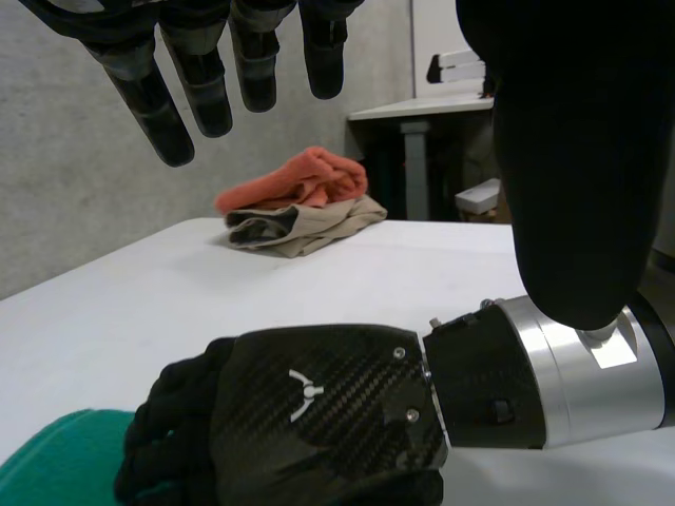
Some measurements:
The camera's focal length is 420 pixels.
Is the point at (419, 295) in front of the point at (366, 113), as seen from the camera? Return a boolean.
true

Distance to the point at (429, 311) exceeds distance to the point at (524, 368) by how much?
26.9 cm

Depth of the point at (99, 195) from the viewer?
77.3 cm

Where along the depth axis is the point at (466, 177), counting from the camera?
221.9 cm

What distance is the point at (346, 242) from the camera at?
68.0 cm

Estimate the true distance between the point at (366, 113) and the point at (429, 311).
148.4 cm

